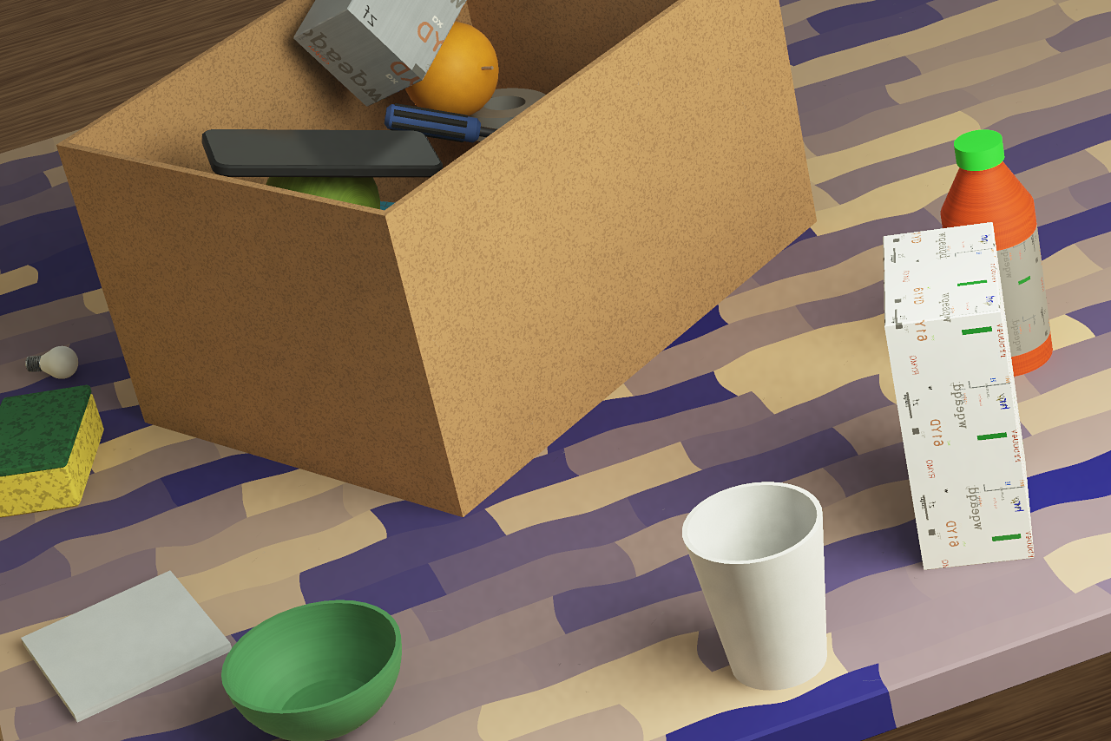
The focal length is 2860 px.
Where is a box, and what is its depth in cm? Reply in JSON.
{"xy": [956, 396], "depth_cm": 160.8}
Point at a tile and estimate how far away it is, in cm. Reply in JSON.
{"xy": [125, 645], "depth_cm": 175.9}
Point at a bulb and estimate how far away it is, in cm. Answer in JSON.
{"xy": [55, 363], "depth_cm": 206.8}
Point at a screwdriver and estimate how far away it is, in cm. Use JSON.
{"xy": [435, 123], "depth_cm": 201.2}
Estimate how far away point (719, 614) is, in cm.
158.4
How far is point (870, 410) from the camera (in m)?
1.831
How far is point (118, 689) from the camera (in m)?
1.721
